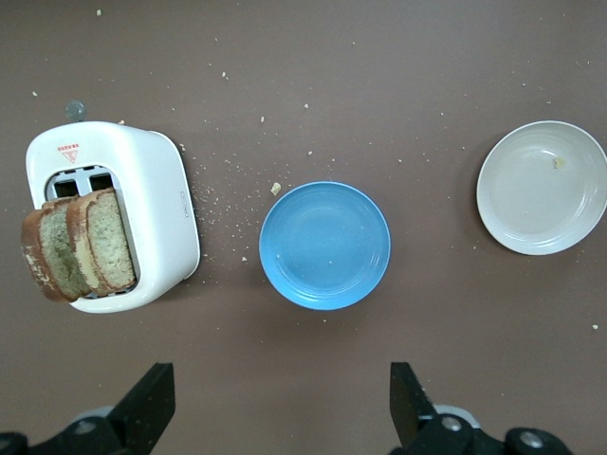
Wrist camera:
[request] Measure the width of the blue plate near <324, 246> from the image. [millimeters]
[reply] 200 millimeters
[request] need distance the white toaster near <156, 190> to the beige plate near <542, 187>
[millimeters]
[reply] 551 millimeters
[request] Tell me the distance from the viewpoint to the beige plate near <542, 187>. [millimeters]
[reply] 553 millimeters
